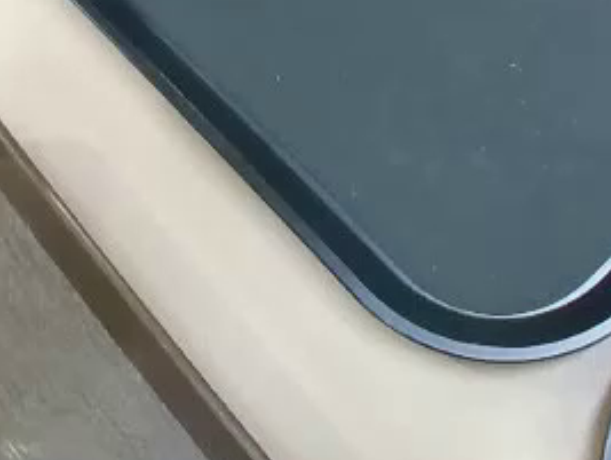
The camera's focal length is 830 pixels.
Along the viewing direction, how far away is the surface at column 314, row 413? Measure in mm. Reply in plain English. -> Depth: 243 mm.
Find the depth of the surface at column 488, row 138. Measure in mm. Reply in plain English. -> About 256 mm from the camera.
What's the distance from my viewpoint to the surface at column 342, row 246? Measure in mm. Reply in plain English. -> 253 mm from the camera.
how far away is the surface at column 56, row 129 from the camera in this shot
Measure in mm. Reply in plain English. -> Close to 277 mm.
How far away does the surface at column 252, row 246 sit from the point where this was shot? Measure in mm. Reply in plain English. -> It's about 258 mm away.
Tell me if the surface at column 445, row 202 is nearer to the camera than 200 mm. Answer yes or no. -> No
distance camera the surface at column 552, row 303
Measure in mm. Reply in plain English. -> I'd say 241 mm.
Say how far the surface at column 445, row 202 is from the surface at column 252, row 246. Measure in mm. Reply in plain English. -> ~61 mm
